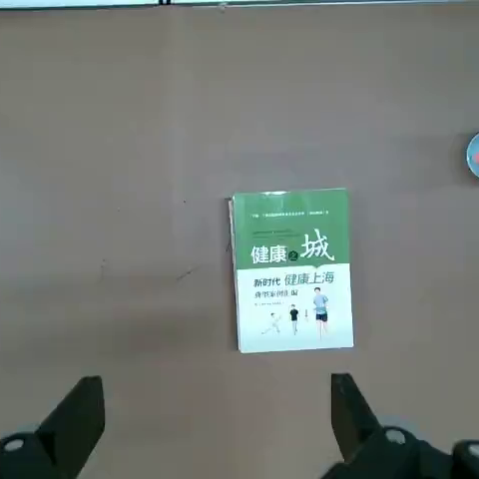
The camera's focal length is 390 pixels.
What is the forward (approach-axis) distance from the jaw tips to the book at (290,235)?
16.7 in
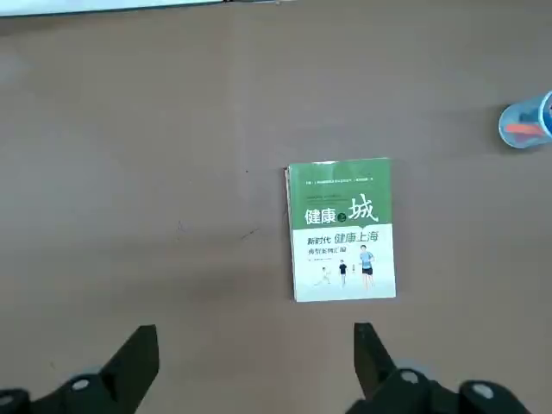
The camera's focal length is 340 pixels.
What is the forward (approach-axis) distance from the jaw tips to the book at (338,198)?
16.4 in
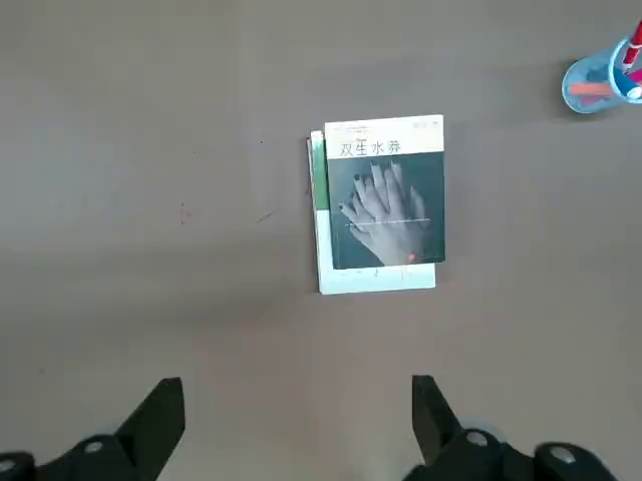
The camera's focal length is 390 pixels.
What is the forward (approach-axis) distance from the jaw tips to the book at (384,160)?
16.0 in
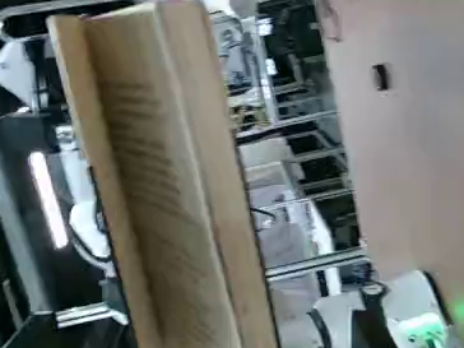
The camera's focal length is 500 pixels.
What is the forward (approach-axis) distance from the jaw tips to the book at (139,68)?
3.6 in
